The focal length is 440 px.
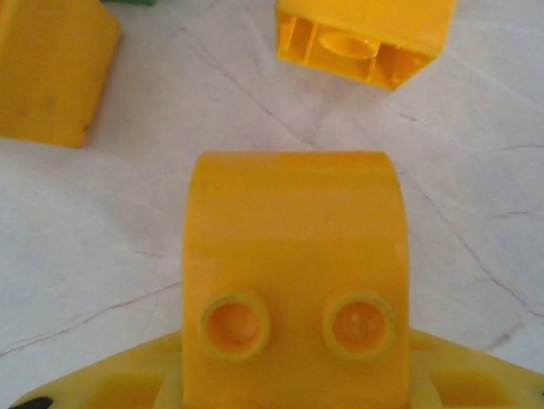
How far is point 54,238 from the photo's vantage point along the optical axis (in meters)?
0.110

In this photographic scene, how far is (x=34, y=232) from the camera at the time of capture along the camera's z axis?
0.110 m

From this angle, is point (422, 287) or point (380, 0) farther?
point (422, 287)

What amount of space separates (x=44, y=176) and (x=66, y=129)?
0.021 meters

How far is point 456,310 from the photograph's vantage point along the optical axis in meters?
0.110

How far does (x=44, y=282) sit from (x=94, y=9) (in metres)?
0.066

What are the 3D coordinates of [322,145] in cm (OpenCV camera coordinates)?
(1.3, -1.5, 10.8)

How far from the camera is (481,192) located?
108 mm

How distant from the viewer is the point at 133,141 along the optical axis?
0.357ft

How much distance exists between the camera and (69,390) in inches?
2.66

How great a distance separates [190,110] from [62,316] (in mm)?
60

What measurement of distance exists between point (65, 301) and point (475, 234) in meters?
0.103

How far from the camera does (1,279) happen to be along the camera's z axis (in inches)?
4.35

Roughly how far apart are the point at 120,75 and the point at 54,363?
0.073 m

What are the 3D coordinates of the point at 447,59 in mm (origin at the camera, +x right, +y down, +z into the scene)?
(44, -36, 107)

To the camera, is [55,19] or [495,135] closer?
[55,19]

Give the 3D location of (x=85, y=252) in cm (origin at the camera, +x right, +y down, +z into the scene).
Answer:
(-4.6, 1.2, 11.0)

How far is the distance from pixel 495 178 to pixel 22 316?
4.81 inches

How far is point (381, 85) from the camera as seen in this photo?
105mm

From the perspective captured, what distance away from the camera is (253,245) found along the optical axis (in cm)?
5.8

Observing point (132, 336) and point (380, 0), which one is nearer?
point (380, 0)
